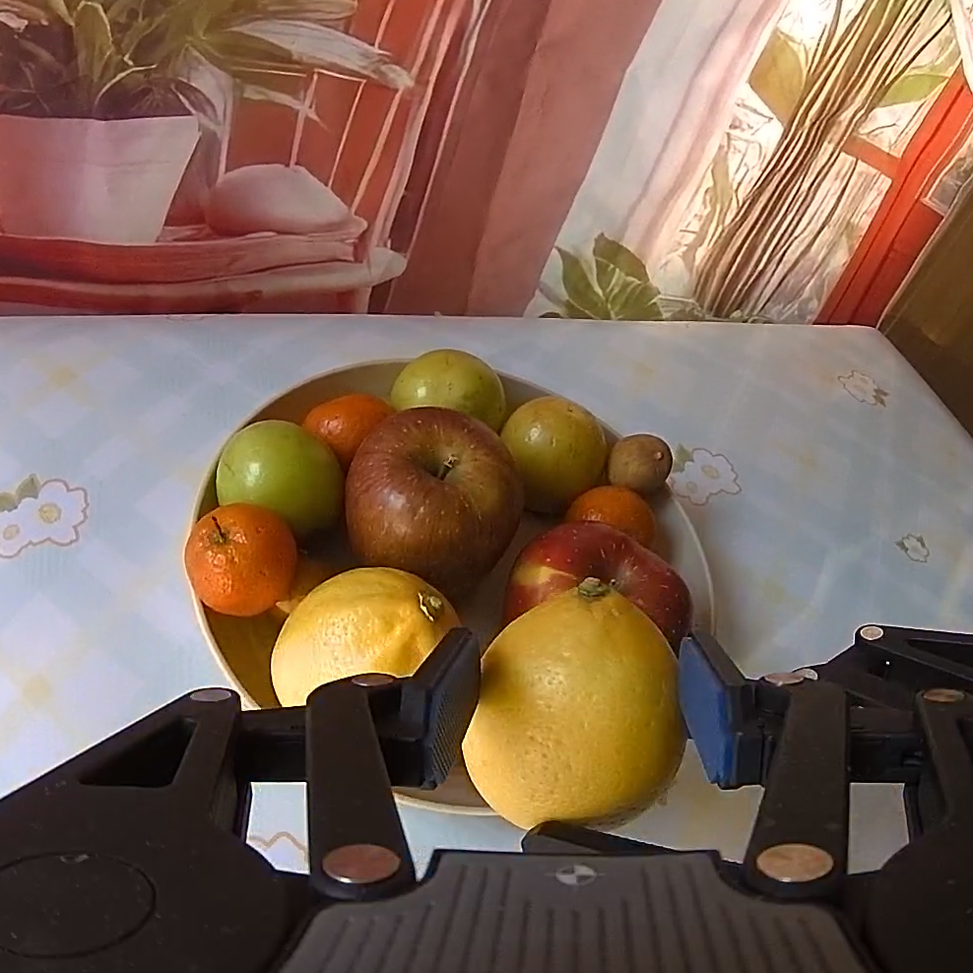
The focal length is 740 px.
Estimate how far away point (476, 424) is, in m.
0.251
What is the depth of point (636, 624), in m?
0.160
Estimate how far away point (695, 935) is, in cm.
5.0
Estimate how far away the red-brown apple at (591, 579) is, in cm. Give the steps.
True size ≈ 5.7 cm
Endpoints: (514, 566), (690, 596)
Size in pixels = sqrt((690 - 514)^2 + (596 - 566)^2) = 179 px
Distance = focal length * true size / size in pixels = 740 * 5.7 / 179 = 23.6 cm
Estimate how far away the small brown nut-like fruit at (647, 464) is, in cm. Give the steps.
True size ≈ 2.6 cm
Endpoints: (610, 453), (670, 471)
Size in pixels = sqrt((670 - 610)^2 + (471 - 453)^2) = 63 px
Distance = focal length * true size / size in pixels = 740 * 2.6 / 63 = 30.5 cm
